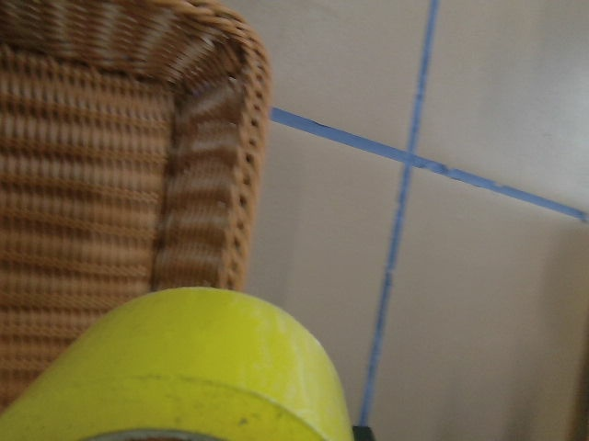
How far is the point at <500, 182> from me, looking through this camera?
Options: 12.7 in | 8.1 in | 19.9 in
19.9 in
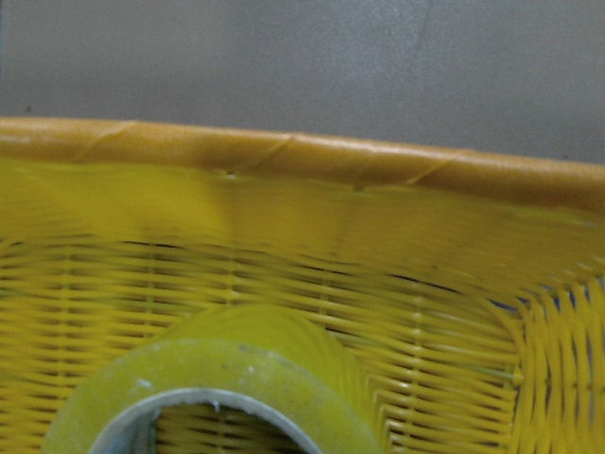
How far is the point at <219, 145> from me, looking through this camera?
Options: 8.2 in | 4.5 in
4.5 in
